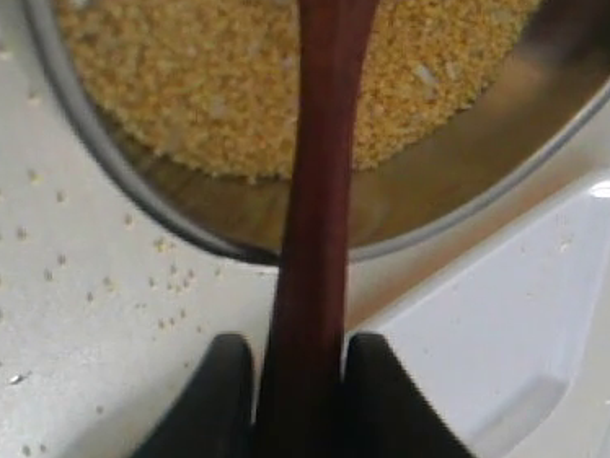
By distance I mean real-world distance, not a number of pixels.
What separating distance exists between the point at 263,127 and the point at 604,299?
1.133 feet

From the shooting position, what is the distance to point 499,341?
0.371 m

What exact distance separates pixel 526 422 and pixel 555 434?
0.084 meters

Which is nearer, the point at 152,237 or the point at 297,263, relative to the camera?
the point at 297,263

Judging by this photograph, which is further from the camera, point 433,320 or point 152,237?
point 433,320

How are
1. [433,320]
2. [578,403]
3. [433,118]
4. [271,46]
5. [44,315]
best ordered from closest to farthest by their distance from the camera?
[271,46], [433,118], [44,315], [433,320], [578,403]

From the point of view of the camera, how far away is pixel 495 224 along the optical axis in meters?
0.298

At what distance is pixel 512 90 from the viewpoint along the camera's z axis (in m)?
0.156

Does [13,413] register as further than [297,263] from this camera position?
Yes

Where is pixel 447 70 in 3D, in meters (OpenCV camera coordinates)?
(0.027, -0.030, 0.150)

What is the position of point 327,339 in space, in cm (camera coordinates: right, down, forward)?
(0.3, 1.4, 10.3)

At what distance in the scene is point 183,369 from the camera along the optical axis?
234 millimetres

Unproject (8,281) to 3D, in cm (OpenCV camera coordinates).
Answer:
(-6.4, 1.1, 17.6)

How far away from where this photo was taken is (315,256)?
0.103 metres

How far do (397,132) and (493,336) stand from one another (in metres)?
0.233

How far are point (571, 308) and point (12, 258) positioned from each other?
29.9cm

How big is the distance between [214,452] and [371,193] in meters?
0.069

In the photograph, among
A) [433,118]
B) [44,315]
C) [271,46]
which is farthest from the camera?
[44,315]

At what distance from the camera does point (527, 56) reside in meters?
0.157

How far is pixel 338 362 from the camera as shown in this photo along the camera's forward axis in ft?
0.343

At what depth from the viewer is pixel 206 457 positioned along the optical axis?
8.4cm

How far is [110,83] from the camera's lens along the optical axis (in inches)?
4.02

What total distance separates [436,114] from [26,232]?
0.089m
